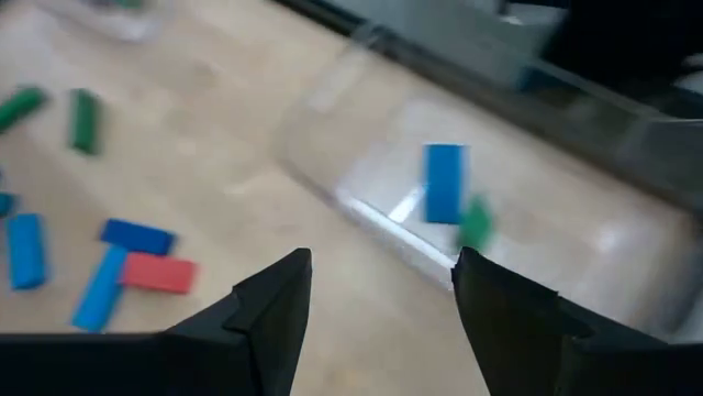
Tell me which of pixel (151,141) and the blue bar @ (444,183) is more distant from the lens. Pixel (151,141)
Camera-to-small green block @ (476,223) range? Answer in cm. Roughly 29.8 centimeters
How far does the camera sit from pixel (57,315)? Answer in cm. Roughly 33.5 centimeters
